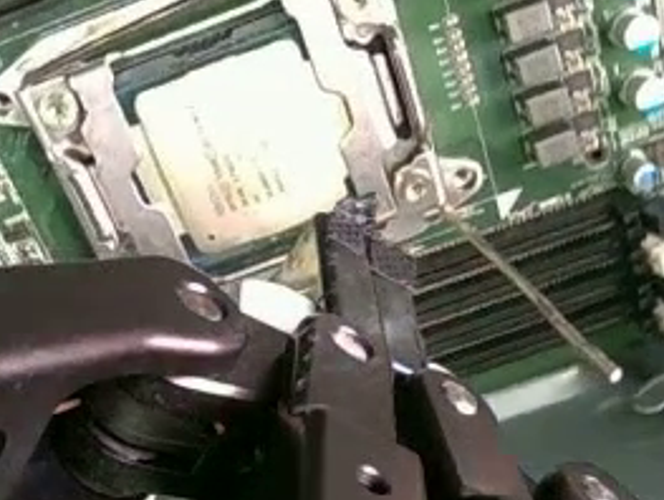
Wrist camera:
distance the thin metal locking lever at pixel (528, 299) and the cpu cover at pixel (357, 54)
No need to be exact. Tell me briefly.
It comes to 8 centimetres.
Would you say the cpu cover at pixel (357, 54) or the thin metal locking lever at pixel (528, 299) is farther from the camera? Tell me briefly.
The thin metal locking lever is more distant.
What distance is the point at (41, 433) from the camera at? No need to be exact. Tell me briefly.
It's about 10 centimetres away.
Camera distance of the point at (107, 243)? No need to be exact. Tell me briefly.
I'd estimate 24 centimetres.
What depth would a depth sensor at the camera report for the point at (150, 210)? No need to be exact. Tell me briefly.
It's about 23 centimetres away.
Quick one: the point at (99, 440) or the point at (604, 246), which is farther out from the camera? Tell me briefly.
the point at (604, 246)
